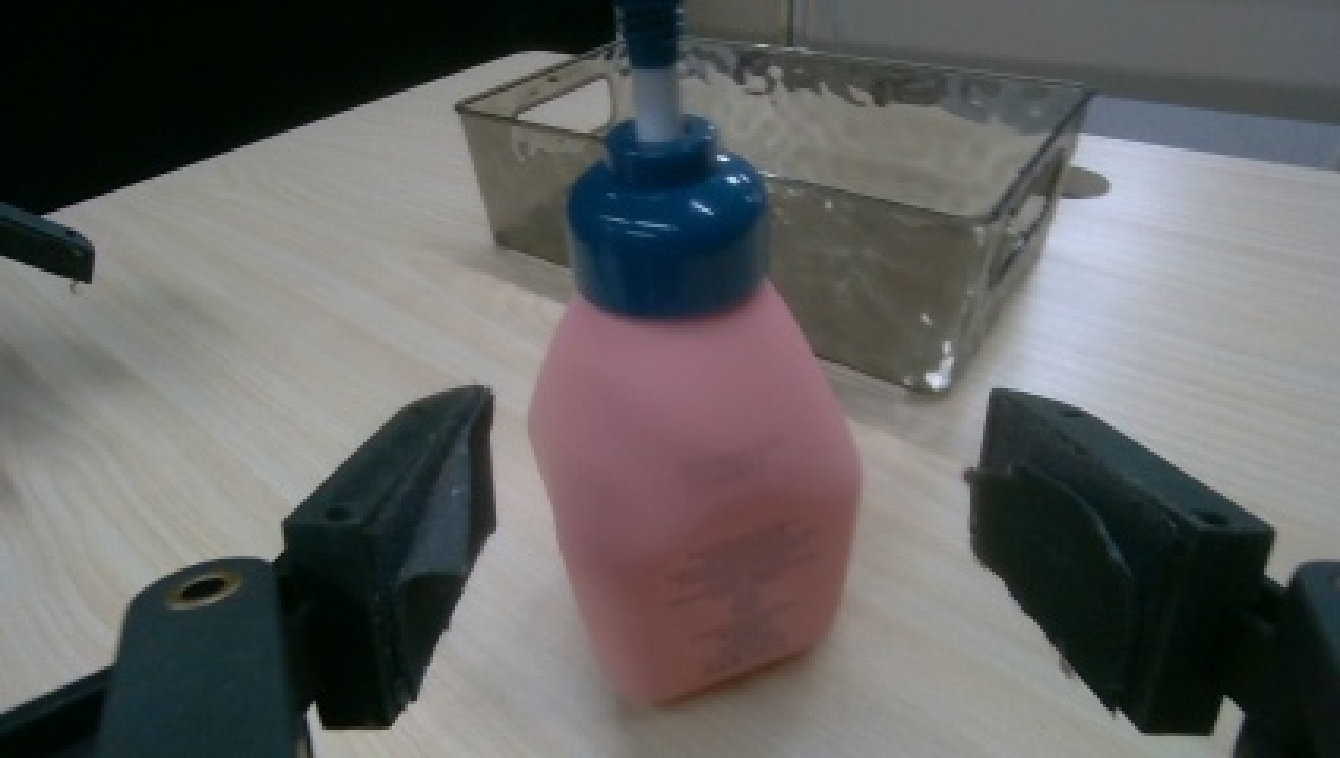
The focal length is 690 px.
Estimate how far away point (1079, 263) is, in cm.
33.6
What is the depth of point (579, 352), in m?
0.134
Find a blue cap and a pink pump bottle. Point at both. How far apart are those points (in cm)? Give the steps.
Blue cap: pixel (668, 203), depth ≈ 11.5 cm
Pink pump bottle: pixel (690, 437), depth ≈ 12.8 cm
Offset in the image plane ≈ 4.0 cm
Depth offset = 12.8 - 11.5 = 1.3 cm
Total distance = √(offset in the image plane² + depth offset²) = √(4.0² + 1.3²) = 4.2 cm
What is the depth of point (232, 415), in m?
0.289
